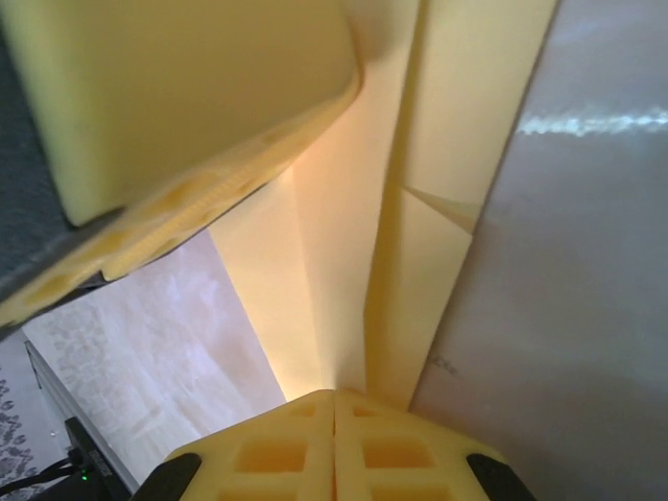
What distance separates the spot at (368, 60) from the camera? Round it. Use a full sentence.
From where the picture was taken, the spot at (368, 60) is about 3in away.

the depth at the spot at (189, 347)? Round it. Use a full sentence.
From where the picture was taken, the spot at (189, 347) is about 6in away.

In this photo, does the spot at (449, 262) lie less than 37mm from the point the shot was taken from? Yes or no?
No.

